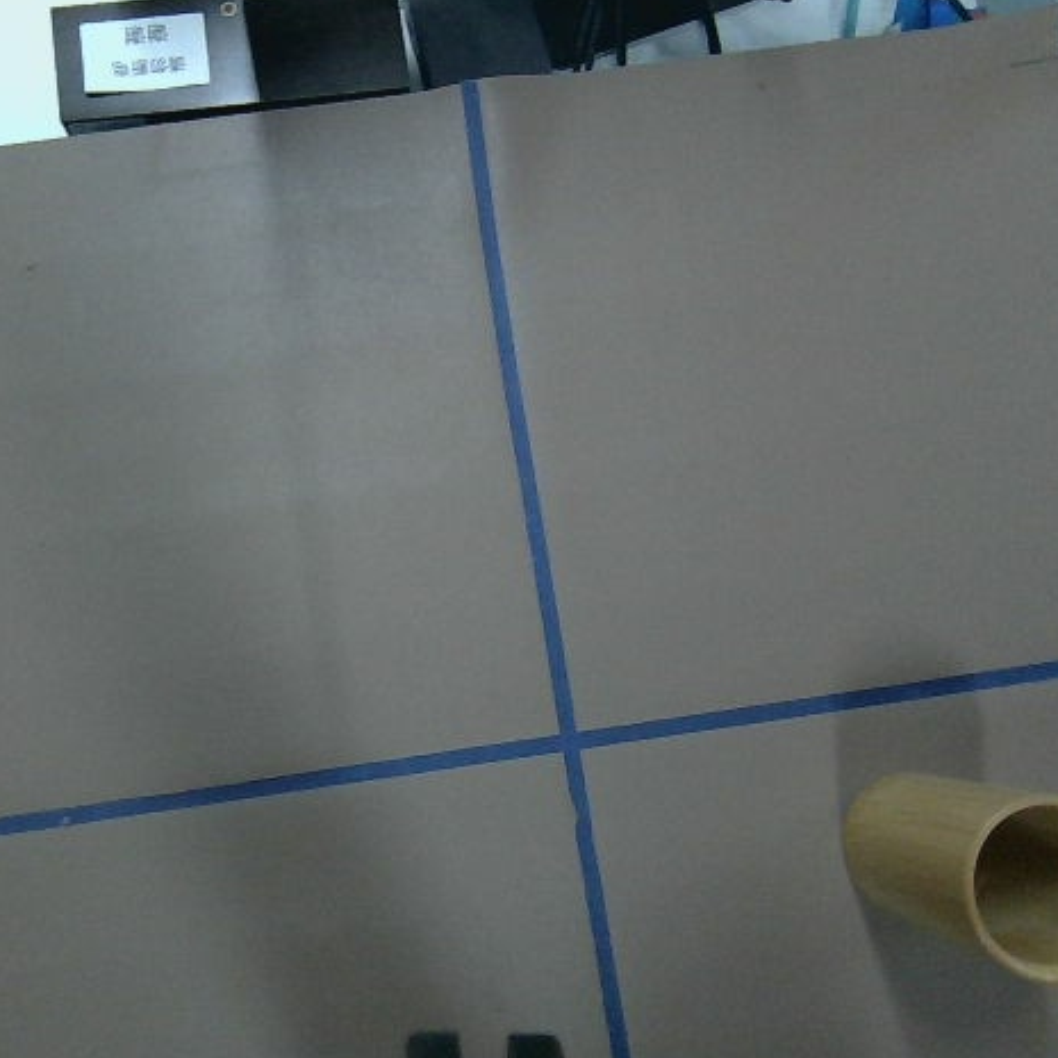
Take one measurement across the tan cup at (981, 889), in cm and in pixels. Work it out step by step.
Actual span: about 7.5 cm
Edge pixels: (973, 945), (998, 788)
Apparent span = sqrt((998 - 973)^2 + (945 - 788)^2) = 159 px
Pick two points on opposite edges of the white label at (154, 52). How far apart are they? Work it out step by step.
Actual span: about 8.1 cm
Edge pixels: (82, 59), (207, 48)
Apparent span = sqrt((207 - 82)^2 + (59 - 48)^2) = 125 px
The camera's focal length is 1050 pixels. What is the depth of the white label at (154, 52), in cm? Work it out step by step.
Distance from the camera = focal length * actual span / apparent span = 1050 * 8.1 / 125 = 68.0 cm
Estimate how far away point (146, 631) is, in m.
0.601
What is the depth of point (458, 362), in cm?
62.2
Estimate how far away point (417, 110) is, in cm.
64.0
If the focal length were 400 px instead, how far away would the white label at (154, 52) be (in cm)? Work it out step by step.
Distance from the camera = focal length * actual span / apparent span = 400 * 8.1 / 125 = 25.9 cm
